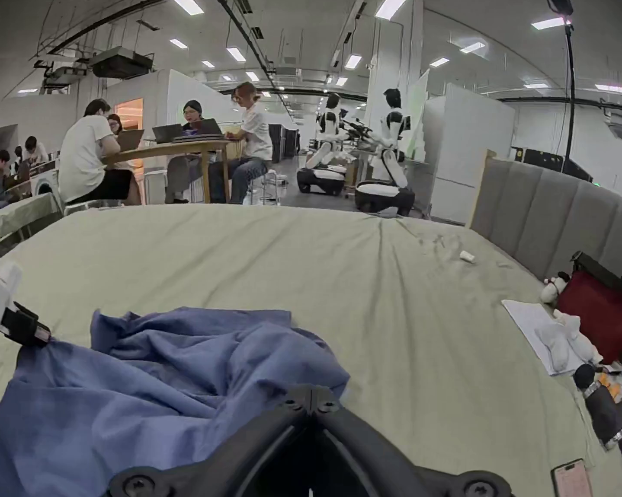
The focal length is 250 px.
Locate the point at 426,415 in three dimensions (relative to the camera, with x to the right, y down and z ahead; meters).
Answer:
(0.127, 0.179, 0.207)

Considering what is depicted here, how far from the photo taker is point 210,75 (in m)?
6.215

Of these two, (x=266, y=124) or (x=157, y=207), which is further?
(x=266, y=124)

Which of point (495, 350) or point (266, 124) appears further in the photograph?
point (266, 124)

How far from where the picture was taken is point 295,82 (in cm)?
671.5

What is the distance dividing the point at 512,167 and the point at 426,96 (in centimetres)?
286.3

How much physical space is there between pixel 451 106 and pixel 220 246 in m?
3.025

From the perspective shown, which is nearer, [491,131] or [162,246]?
[162,246]

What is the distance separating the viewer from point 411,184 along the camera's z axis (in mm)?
3380

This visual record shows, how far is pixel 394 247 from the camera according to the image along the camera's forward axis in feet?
2.129

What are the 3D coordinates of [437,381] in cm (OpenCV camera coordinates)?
(15.9, 16.2, 25.0)

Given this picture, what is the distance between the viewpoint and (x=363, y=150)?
3382 mm

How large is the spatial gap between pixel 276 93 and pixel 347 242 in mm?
7765

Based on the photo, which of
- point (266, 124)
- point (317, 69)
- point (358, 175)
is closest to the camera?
point (266, 124)

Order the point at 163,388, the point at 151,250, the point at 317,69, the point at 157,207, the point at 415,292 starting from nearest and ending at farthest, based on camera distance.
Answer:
the point at 163,388 → the point at 415,292 → the point at 151,250 → the point at 157,207 → the point at 317,69

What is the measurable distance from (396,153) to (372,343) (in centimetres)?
281.0

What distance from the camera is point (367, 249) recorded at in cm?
61.4

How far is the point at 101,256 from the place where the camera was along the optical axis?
48.2 centimetres

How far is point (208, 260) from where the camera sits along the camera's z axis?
495mm

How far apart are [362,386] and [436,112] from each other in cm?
343.0

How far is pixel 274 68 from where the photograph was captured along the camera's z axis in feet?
21.207

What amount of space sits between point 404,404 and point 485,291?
0.394 metres

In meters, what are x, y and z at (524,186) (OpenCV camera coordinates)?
(0.738, -0.247, 0.634)
